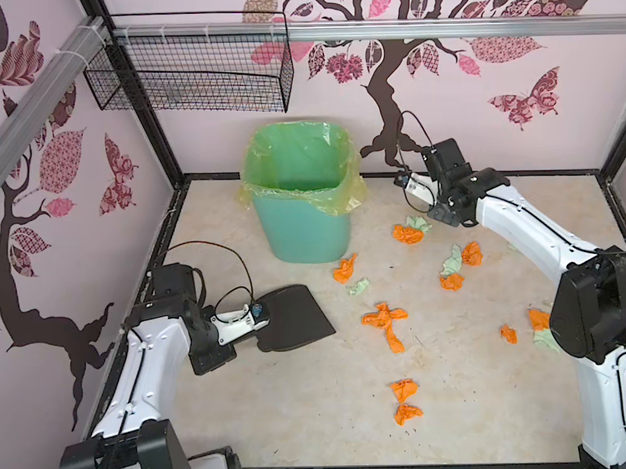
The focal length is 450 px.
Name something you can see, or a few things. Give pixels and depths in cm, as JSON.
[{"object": "black wire basket", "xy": [253, 73], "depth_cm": 81.9}, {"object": "green trash bin", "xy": [302, 179], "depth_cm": 102.9}]
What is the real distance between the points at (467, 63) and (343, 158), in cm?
38.6
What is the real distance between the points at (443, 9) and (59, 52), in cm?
72.4
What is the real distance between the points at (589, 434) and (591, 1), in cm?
81.3
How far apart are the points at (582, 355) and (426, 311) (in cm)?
43.8
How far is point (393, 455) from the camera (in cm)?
80.4
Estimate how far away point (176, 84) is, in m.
1.069
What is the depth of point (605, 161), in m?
1.243
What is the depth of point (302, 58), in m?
1.012
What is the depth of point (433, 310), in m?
0.979
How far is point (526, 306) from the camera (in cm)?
98.7
